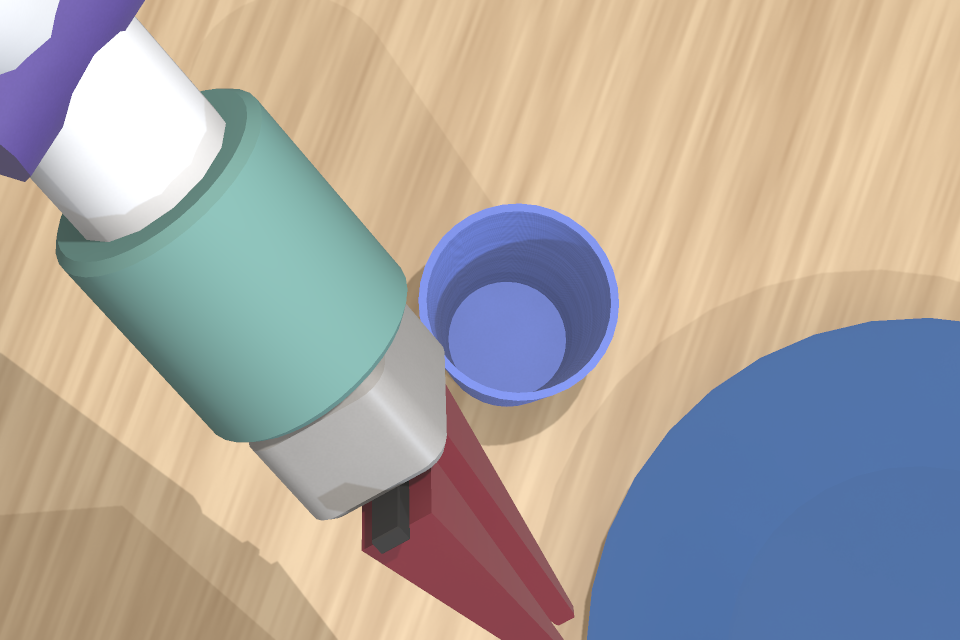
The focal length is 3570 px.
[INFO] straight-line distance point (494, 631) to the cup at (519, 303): 1.1 feet.
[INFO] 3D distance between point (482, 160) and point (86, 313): 0.6 feet.
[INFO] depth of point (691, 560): 4.6 feet.
